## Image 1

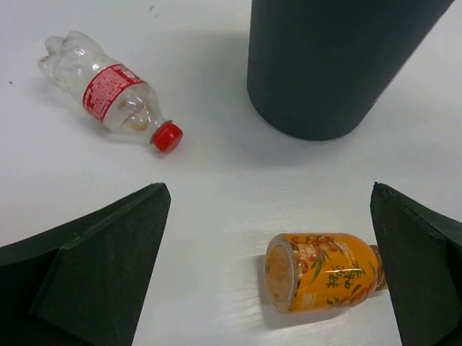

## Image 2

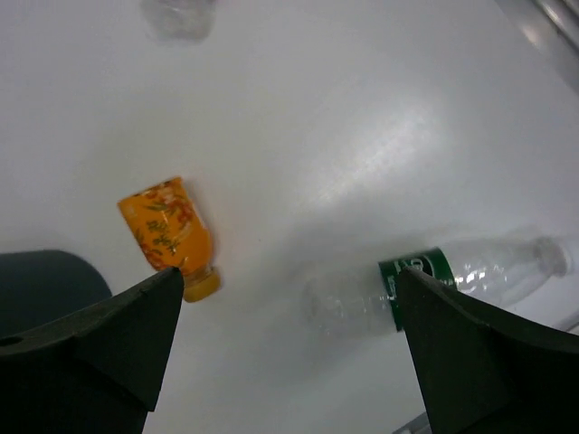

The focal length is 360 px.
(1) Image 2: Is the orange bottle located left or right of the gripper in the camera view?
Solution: Left
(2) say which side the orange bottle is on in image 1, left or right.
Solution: Right
